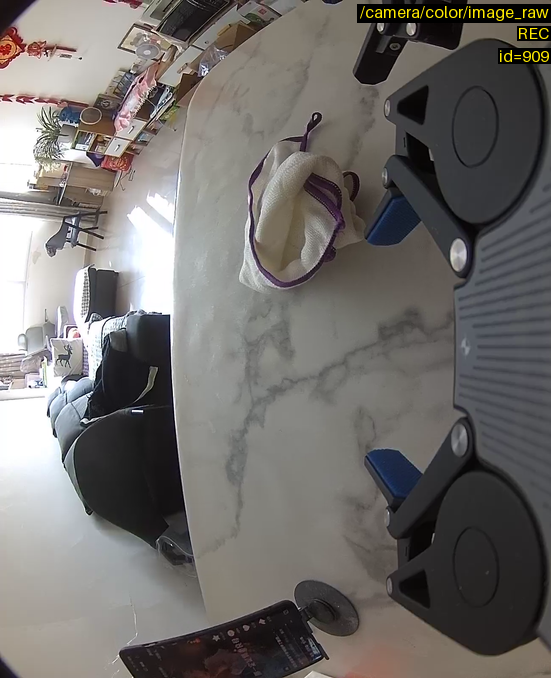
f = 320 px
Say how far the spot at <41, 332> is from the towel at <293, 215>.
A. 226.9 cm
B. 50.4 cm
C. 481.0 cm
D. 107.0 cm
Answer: C
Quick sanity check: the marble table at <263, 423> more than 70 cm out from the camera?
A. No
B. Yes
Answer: A
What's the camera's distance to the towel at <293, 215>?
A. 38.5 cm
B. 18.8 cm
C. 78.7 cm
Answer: B
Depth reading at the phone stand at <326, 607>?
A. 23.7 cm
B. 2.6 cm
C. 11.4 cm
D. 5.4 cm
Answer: A
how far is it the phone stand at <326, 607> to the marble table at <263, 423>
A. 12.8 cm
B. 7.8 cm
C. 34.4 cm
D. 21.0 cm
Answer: D
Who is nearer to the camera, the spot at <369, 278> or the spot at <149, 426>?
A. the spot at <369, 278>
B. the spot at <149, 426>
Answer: A
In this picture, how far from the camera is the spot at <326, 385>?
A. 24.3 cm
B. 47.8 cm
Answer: A
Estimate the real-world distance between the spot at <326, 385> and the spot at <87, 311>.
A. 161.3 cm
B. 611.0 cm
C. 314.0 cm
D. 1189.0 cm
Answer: C
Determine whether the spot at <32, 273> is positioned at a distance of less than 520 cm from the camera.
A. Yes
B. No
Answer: A
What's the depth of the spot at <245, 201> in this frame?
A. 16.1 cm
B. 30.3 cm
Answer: B
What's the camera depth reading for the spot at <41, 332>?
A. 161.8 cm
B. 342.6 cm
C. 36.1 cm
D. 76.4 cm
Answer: B
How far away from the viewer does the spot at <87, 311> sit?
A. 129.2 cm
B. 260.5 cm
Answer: B
